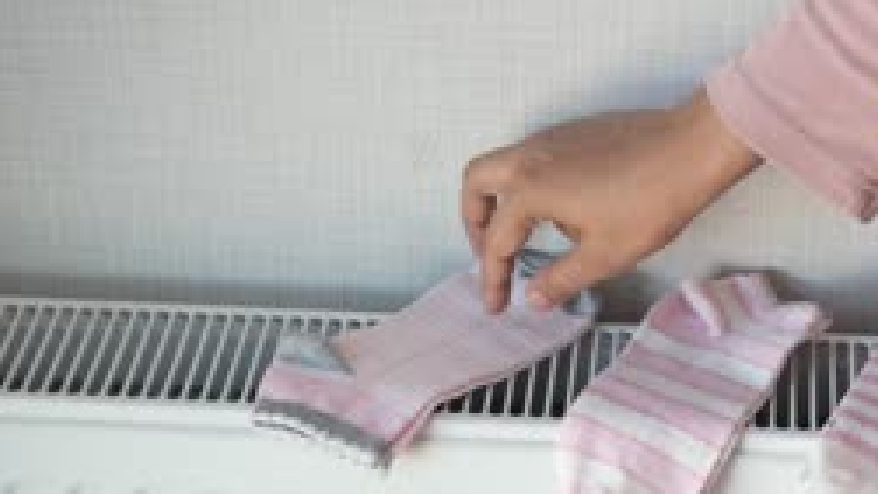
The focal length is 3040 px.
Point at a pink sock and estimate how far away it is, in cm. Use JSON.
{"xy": [407, 366], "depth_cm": 140.4}
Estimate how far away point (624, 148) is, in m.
1.377
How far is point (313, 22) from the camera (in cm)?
142.4
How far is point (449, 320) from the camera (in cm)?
143.5
